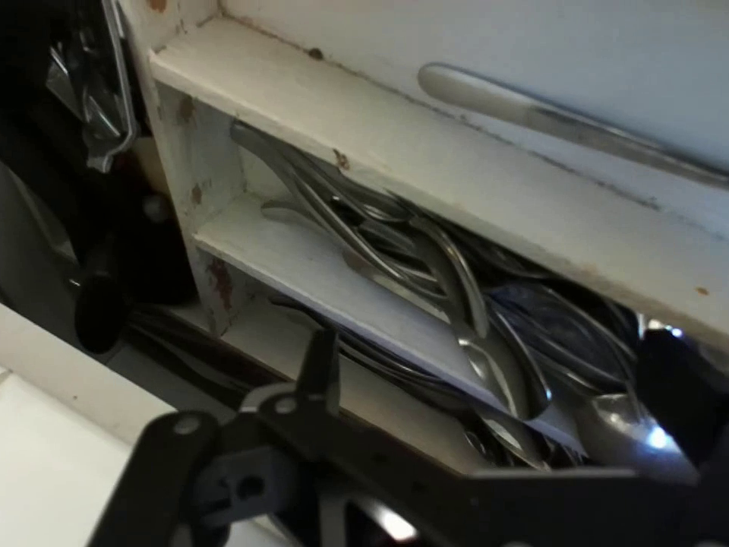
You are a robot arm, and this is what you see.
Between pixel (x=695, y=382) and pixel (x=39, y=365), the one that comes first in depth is pixel (x=695, y=382).
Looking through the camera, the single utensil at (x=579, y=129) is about 15.8cm away.
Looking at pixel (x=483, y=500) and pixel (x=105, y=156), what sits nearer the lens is pixel (x=483, y=500).
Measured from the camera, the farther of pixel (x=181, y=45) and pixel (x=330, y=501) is pixel (x=181, y=45).
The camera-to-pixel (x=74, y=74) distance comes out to 19.8cm.
